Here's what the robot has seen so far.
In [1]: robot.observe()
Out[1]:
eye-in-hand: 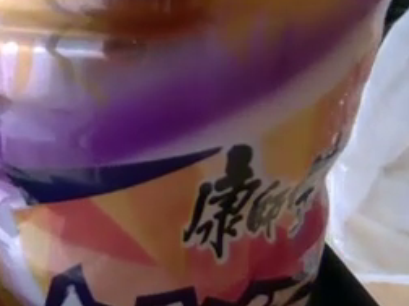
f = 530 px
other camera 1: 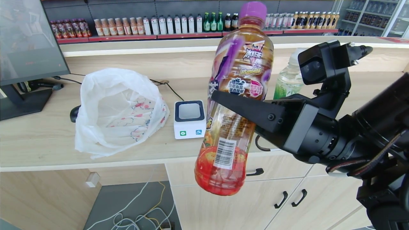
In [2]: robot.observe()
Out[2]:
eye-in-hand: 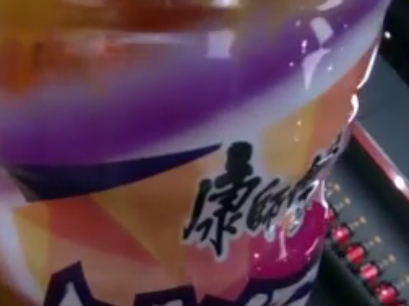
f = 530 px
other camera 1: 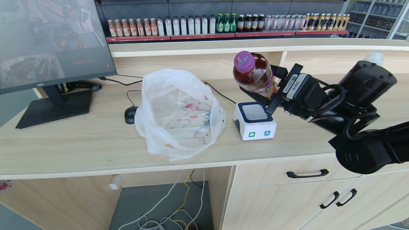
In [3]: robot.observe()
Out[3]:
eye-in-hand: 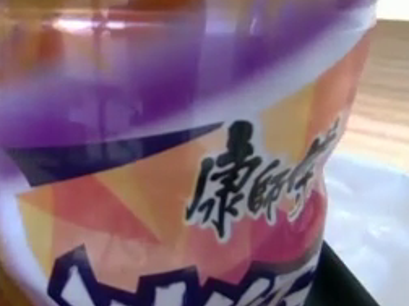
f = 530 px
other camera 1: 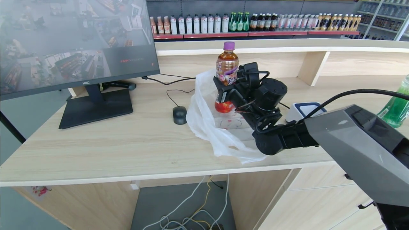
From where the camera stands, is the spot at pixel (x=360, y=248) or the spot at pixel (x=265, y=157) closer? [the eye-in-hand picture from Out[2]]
The spot at pixel (x=265, y=157)
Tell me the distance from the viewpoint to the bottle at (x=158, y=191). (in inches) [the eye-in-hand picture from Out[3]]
2.5 in
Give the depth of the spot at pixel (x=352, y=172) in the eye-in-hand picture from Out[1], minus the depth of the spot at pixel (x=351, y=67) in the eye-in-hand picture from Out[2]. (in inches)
18.1 in
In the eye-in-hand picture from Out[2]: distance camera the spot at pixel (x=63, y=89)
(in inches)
2.3 in
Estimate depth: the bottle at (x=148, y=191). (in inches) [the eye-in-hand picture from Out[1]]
2.6 in
